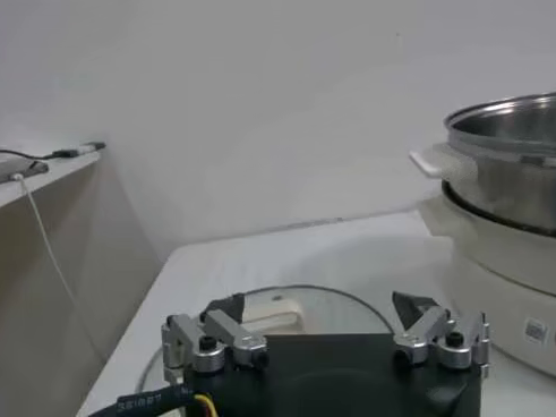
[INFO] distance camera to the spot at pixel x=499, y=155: 29.8 cm
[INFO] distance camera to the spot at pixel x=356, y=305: 47.9 cm
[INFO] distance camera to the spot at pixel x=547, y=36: 61.6 cm
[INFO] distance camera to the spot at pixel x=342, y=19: 62.3 cm
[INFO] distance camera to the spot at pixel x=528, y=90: 64.7 cm
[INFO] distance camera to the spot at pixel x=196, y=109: 68.6 cm
